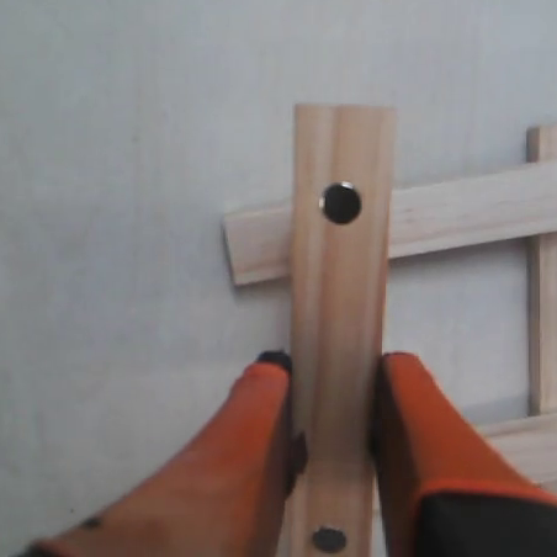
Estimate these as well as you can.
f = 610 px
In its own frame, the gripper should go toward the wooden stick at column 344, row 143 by 0.0 inches to the right and 2.1 inches up.
